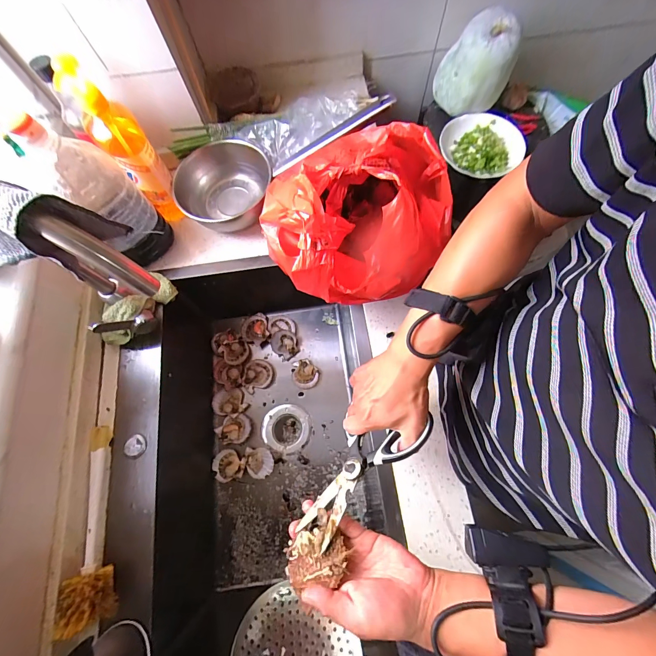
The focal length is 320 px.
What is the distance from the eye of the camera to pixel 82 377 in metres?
0.536

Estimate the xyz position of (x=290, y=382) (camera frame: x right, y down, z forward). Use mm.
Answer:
(-89, 130, 750)

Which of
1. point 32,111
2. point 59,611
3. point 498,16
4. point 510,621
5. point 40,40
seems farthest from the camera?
point 498,16

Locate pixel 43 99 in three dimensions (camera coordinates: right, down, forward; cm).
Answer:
(-47.9, -38.6, 53.5)

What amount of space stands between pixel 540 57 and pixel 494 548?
1011mm

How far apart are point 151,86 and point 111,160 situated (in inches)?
6.57

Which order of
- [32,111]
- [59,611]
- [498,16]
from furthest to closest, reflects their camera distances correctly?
1. [498,16]
2. [32,111]
3. [59,611]

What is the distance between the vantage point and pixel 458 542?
18.04 inches

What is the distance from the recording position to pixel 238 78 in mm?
662

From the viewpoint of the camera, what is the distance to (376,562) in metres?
0.331

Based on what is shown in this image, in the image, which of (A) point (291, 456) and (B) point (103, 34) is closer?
(B) point (103, 34)

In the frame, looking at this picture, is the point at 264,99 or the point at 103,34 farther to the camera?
the point at 264,99

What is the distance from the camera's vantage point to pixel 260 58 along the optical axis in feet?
2.795

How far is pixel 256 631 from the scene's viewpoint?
1.402 feet

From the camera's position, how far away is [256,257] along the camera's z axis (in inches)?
24.73

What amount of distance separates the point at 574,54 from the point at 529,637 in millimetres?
1138

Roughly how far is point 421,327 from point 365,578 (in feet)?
0.860

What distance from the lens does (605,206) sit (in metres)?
0.256

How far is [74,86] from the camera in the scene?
1.450 feet

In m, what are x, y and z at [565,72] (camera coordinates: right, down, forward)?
(0.607, -0.652, 0.795)

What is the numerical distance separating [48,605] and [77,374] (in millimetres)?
311

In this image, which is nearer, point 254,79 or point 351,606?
point 351,606

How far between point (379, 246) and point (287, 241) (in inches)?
5.47
